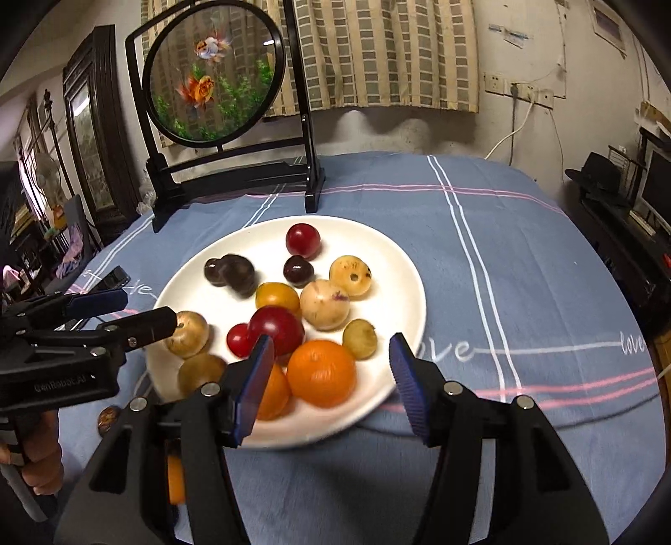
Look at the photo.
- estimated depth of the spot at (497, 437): 5.9 centimeters
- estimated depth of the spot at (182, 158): 112.4 centimeters
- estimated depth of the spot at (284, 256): 29.6 centimeters
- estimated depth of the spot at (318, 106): 78.7 centimeters
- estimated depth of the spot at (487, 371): 15.8 centimeters
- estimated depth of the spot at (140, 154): 112.3 centimeters
